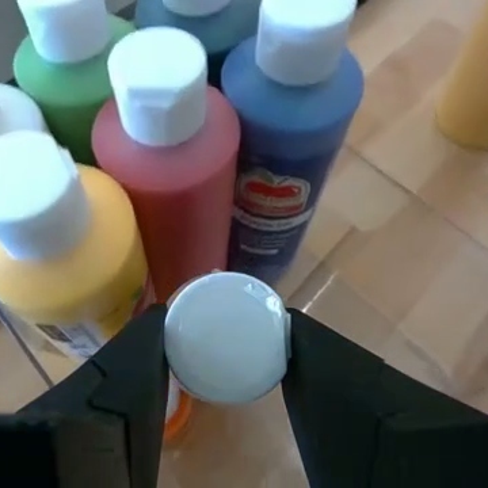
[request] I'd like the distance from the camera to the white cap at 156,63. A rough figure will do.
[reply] 12 centimeters
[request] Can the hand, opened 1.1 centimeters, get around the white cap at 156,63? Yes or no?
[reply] no
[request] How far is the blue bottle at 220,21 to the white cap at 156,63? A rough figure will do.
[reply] 6 centimeters
